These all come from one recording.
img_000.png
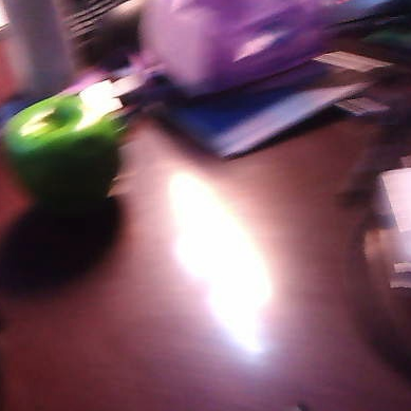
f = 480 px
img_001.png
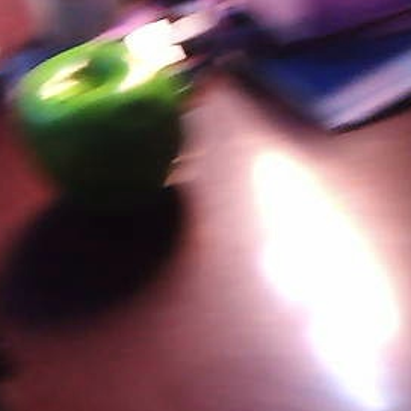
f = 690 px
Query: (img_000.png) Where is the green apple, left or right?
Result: left
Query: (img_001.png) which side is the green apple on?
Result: left
